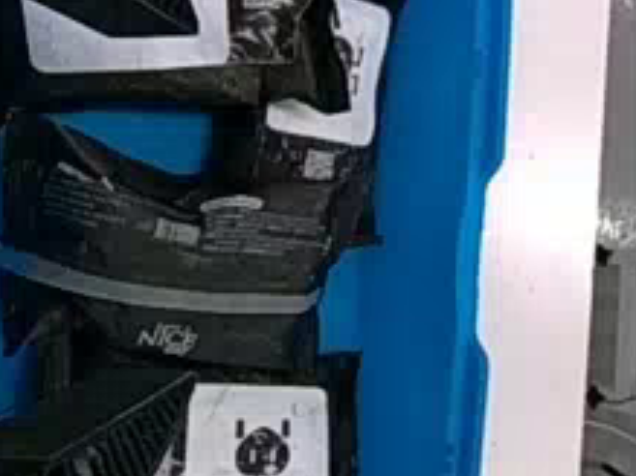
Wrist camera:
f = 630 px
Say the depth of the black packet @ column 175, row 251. I'd estimate 23.1 cm.
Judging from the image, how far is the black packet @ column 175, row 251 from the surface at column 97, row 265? It comes to 2.5 cm.
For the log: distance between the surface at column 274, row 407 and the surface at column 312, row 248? That's roughly 7.1 cm.
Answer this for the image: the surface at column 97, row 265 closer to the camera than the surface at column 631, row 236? Yep.
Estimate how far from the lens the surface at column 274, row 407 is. Estimated at 27.8 cm.
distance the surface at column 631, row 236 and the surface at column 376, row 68 It comes to 174.4 cm.
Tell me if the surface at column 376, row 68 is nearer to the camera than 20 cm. Nope.
